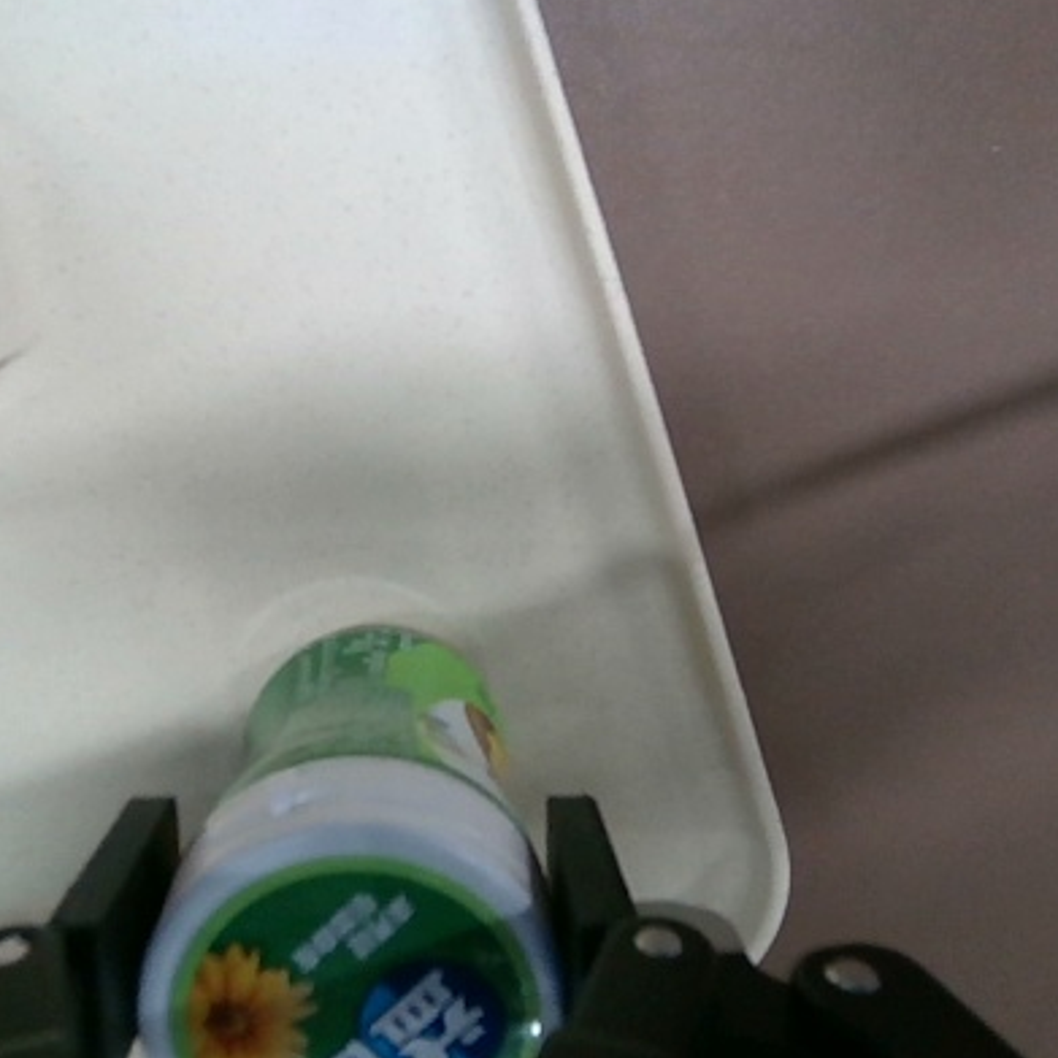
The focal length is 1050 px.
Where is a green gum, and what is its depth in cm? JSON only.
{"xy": [355, 937], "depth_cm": 12.7}
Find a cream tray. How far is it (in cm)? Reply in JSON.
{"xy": [372, 369], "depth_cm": 19.7}
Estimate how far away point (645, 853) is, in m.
0.214
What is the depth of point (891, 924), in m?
0.220
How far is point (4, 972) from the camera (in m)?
0.101
